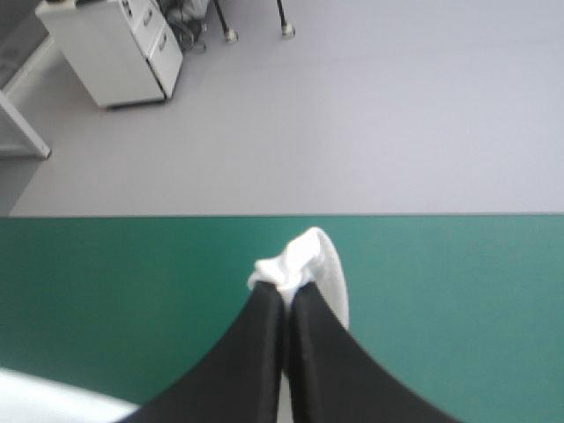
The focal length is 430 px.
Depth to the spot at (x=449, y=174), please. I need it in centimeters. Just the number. 157.5
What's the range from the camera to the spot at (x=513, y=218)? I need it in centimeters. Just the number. 59.0
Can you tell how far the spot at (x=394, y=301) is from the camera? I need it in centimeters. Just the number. 54.3
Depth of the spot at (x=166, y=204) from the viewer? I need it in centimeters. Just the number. 178.8
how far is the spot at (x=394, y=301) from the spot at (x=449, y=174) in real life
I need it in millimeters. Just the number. 1150
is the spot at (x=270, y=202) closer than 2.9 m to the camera yes
